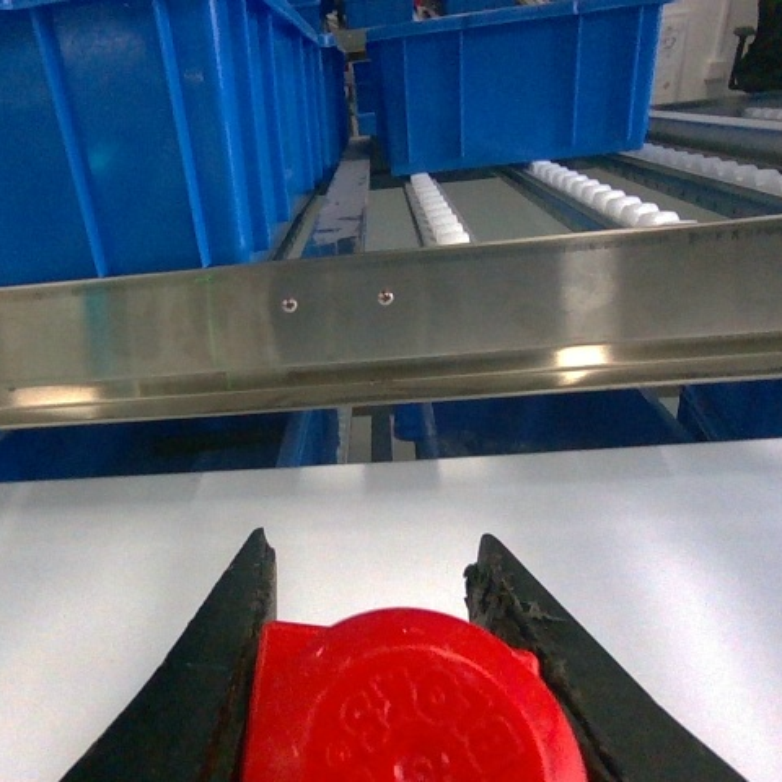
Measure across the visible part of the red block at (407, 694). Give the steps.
True size ≈ 3.2 cm
Endpoints: (251, 694), (553, 694)
Size in the image = 553 - 251 = 302 px
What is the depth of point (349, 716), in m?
0.063
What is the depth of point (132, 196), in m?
0.364
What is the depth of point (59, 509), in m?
0.502
